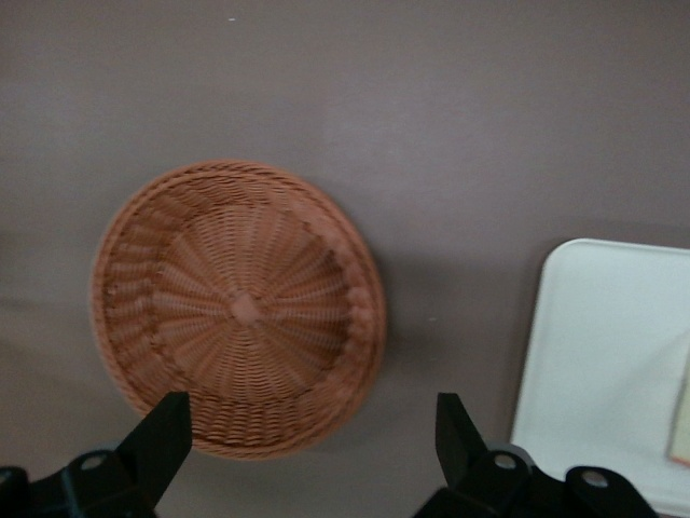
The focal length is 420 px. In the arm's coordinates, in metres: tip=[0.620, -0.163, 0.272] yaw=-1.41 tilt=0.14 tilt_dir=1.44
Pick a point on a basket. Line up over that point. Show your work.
Basket: pixel (239, 307)
Spot straight below the gripper: (365, 292)
Error right in the image ~ -0.136 m
Error up in the image ~ -0.025 m
Image right, in the arm's axes = (cos(yaw), sin(yaw)) = (cos(-1.41), sin(-1.41)) = (0.160, -0.987)
Image up, in the arm's axes = (-sin(yaw), cos(yaw)) = (0.987, 0.160)
Move = error right * image right + error up * image up = -0.136 * (0.160, -0.987) + (-0.025) * (0.987, 0.160) = (-0.046, 0.130) m
Target = tip + move = (0.620, -0.163) + (-0.046, 0.130) = (0.574, -0.033) m
Distance to move = sqrt((-0.046)**2 + 0.130**2) = 0.138 m
Lined up to begin with (within 0.02 m)? 0.138 >= 0.02, so no
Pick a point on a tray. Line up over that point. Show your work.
Tray: pixel (603, 356)
Spot straight below the gripper: (365, 292)
Error right in the image ~ 0.231 m
Error up in the image ~ -0.071 m
Image right, in the arm's axes = (cos(yaw), sin(yaw)) = (cos(-1.41), sin(-1.41)) = (0.160, -0.987)
Image up, in the arm's axes = (-sin(yaw), cos(yaw)) = (0.987, 0.160)
Move = error right * image right + error up * image up = 0.231 * (0.160, -0.987) + (-0.071) * (0.987, 0.160) = (-0.033, -0.239) m
Target = tip + move = (0.620, -0.163) + (-0.033, -0.239) = (0.587, -0.402) m
Distance to move = sqrt((-0.033)**2 + (-0.239)**2) = 0.241 m
Lined up to begin with (within 0.02 m)? 0.241 >= 0.02, so no
